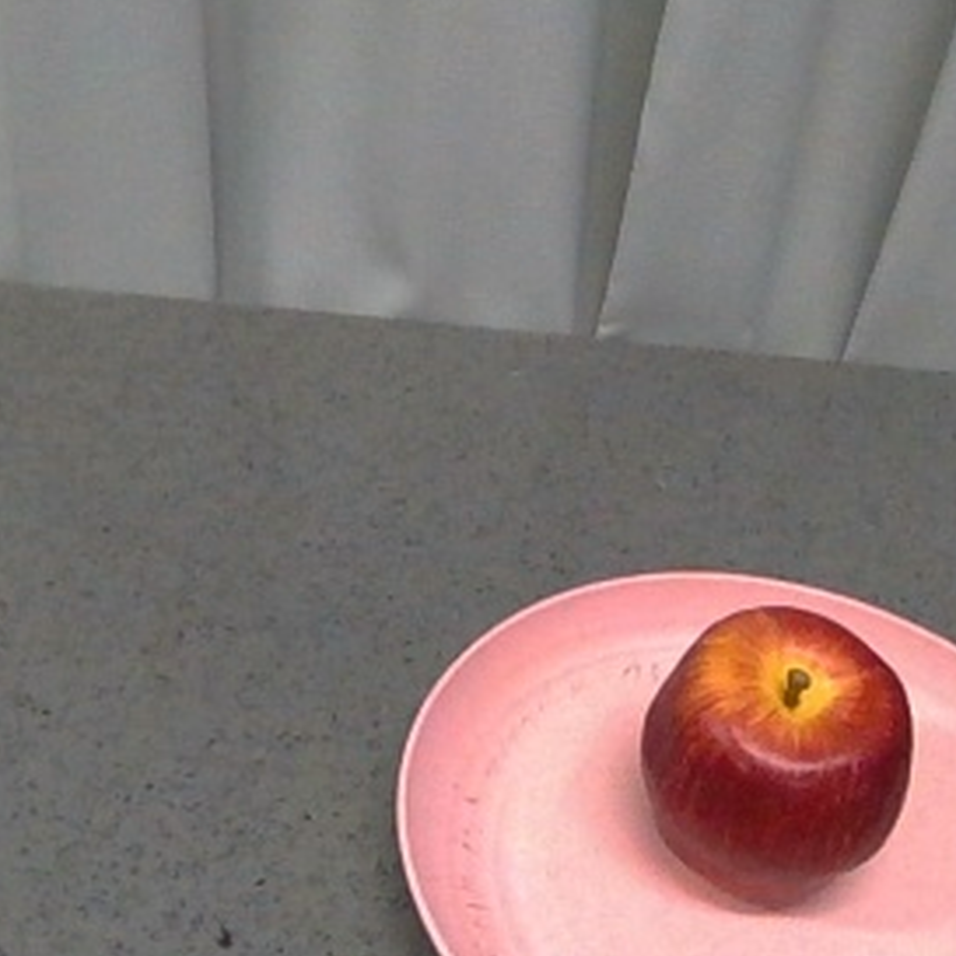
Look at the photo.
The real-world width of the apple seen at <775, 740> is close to 75 mm.
